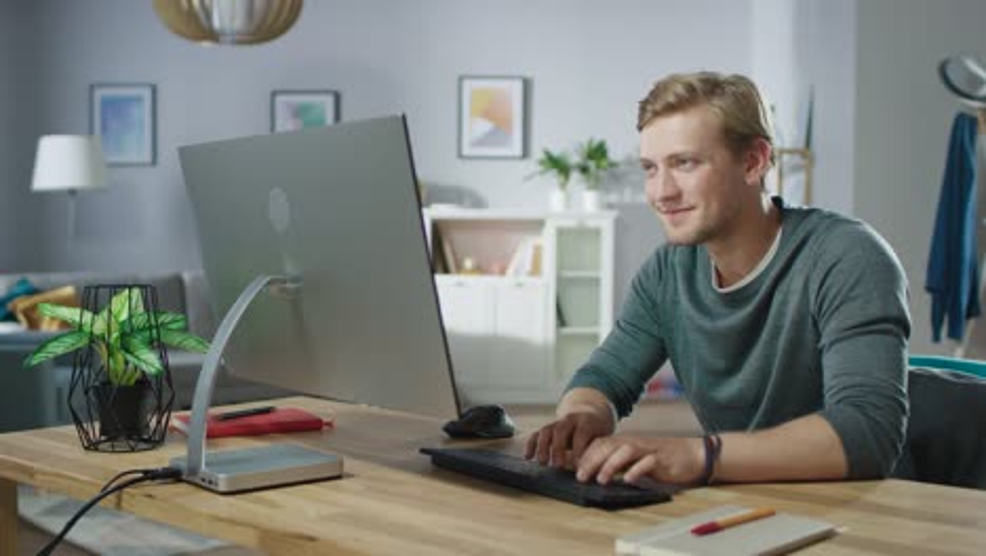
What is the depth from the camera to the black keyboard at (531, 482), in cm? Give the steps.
Edge pixels: (419, 450), (657, 503)
Actual size across the line of sight: about 27.9 cm
Size in the image = sqrt((657 - 419)^2 + (503 - 450)^2) = 244 px
Focal length: about 1200 px
Distance from the camera = focal length * actual size / size in the image = 1200 * 27.9 / 244 = 137.2 cm
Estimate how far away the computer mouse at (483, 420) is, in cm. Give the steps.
Edge pixels: (442, 427), (514, 426)
Actual size across the line of sight: about 10.5 cm
Size in the image = sqrt((514 - 442)^2 + (427 - 426)^2) = 72 px
Distance from the camera = focal length * actual size / size in the image = 1200 * 10.5 / 72 = 175.0 cm
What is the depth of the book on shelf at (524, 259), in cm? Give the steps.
Edge pixels: (527, 238), (527, 276)
Actual size across the line of sight: about 22.6 cm
Size in the image = 276 - 238 = 38 px
Distance from the camera = focal length * actual size / size in the image = 1200 * 22.6 / 38 = 713.7 cm
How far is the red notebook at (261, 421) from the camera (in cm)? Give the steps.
Edge pixels: (171, 427), (323, 417)
Actual size across the line of sight: about 22.9 cm
Size in the image = sqrt((323 - 171)^2 + (427 - 417)^2) = 152 px
Distance from the camera = focal length * actual size / size in the image = 1200 * 22.9 / 152 = 180.8 cm
